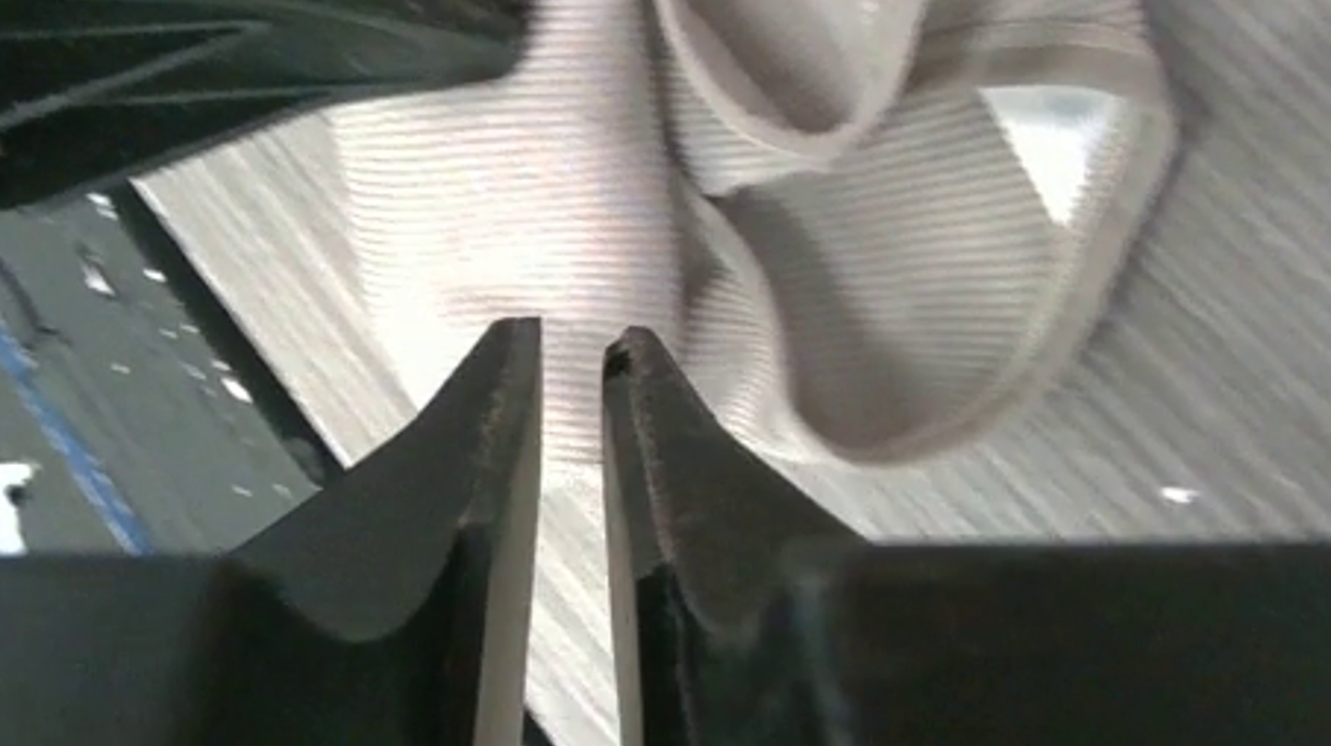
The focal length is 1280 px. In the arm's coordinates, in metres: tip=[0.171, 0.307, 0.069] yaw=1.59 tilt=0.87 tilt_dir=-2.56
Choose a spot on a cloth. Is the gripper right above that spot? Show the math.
Cloth: pixel (809, 160)
Going straight down, the gripper lands at: (743, 271)
Error right in the picture ≈ 0.016 m
Error up in the picture ≈ 0.020 m
Picture right, in the arm's axes = (cos(yaw), sin(yaw)) = (cos(1.59), sin(1.59)) = (-0.019, 1.000)
Picture up, in the arm's axes = (-sin(yaw), cos(yaw)) = (-1.000, -0.019)
Move = error right × picture right + error up × picture up = 0.016 × (-0.019, 1.000) + 0.020 × (-1.000, -0.019) = (-0.020, 0.016) m
Target = tip + move = (0.171, 0.307) + (-0.020, 0.016) = (0.151, 0.323) m
Length of the move = √((-0.020)² + 0.016²) = 0.026 m
Lined up (within 0.02 m)? 0.026 ≥ 0.02, so no
